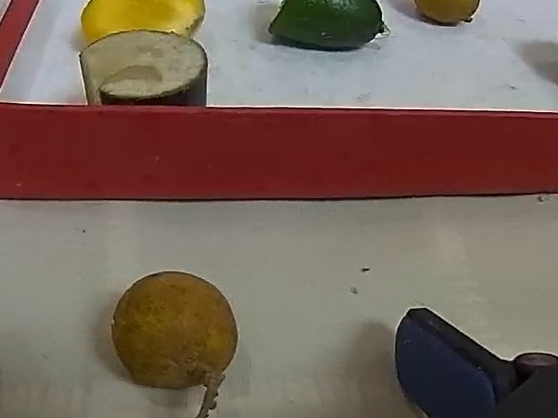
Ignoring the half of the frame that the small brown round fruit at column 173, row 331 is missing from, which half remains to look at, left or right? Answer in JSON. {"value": "left"}
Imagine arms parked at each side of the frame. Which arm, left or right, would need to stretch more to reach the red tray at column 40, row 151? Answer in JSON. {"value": "right"}
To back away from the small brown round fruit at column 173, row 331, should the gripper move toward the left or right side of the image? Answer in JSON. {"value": "right"}
